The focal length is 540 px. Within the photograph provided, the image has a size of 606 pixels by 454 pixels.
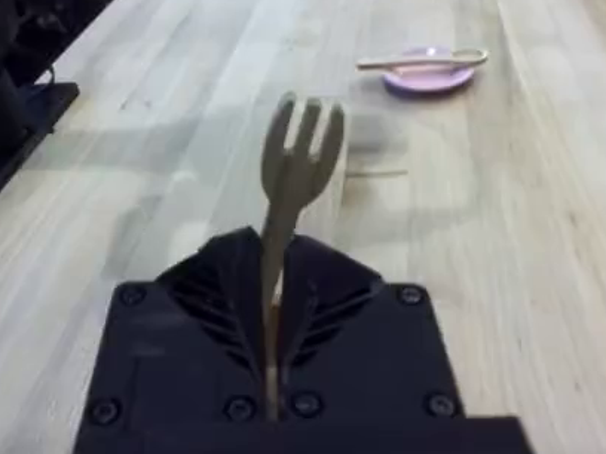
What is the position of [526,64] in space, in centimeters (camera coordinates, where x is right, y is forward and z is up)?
(19.7, 49.4, 14.4)

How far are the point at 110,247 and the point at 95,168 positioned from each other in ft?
0.349

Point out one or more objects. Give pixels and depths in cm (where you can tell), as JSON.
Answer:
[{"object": "fork", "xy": [297, 153]}, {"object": "pink plate", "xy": [428, 79], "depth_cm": 48.3}]

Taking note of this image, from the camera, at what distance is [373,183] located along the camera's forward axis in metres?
0.397

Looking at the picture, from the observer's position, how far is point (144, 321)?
13.7 cm

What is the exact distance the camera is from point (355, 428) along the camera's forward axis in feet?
0.344

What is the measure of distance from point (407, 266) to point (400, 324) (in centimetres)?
19.7

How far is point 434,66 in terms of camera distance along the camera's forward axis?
492mm

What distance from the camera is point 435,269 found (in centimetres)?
33.0

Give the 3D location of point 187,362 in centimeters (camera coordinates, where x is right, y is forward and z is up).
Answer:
(-2.7, 12.5, -3.2)

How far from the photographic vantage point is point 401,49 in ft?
1.781

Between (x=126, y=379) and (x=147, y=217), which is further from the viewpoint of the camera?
(x=147, y=217)

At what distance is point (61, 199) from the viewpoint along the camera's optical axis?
42.6 cm

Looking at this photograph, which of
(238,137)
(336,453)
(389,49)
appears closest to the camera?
(336,453)

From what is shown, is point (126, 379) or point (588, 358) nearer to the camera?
point (126, 379)

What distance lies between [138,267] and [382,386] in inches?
10.57

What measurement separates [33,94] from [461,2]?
469 millimetres

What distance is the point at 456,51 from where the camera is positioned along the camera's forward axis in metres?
0.515
